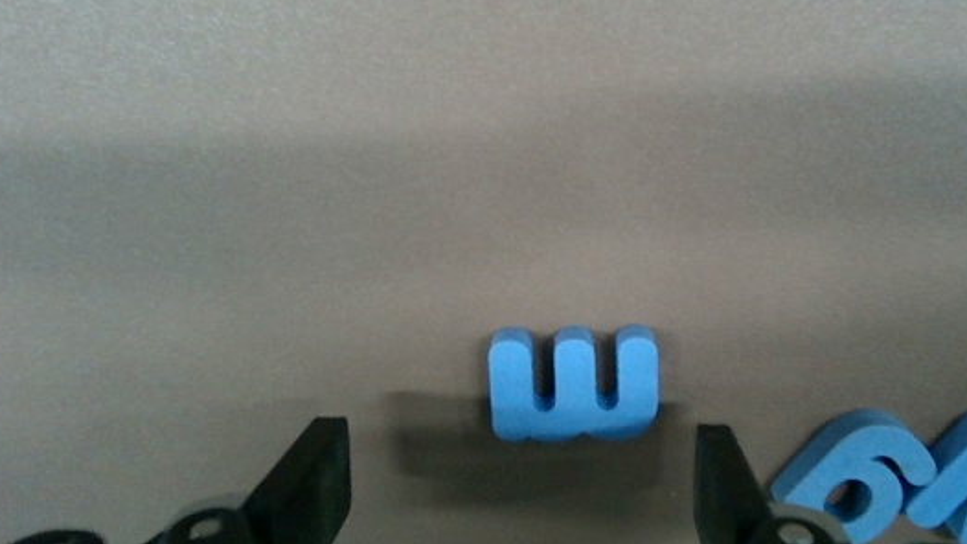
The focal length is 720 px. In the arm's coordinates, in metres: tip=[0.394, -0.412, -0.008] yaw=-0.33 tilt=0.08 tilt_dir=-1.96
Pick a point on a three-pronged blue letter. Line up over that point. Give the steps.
Three-pronged blue letter: at (574, 385)
Going straight down, the gripper lands at: (522, 464)
Gap right in the picture ≈ 0.012 m
Gap up in the picture ≈ 0.022 m
Picture right, in the arm's axes = (cos(yaw), sin(yaw)) = (cos(-0.33), sin(-0.33)) = (0.946, -0.324)
Picture up, in the arm's axes = (-sin(yaw), cos(yaw)) = (0.324, 0.946)
Move = gap right * picture right + gap up * picture up = 0.012 * (0.946, -0.324) + 0.022 * (0.324, 0.946) = (0.018, 0.017) m
New position = tip + move = (0.394, -0.412) + (0.018, 0.017) = (0.412, -0.395) m
Distance to move = sqrt(0.018^2 + 0.017^2) = 0.025 m
Lined up already (within 0.02 m)? 0.025 >= 0.02, so no
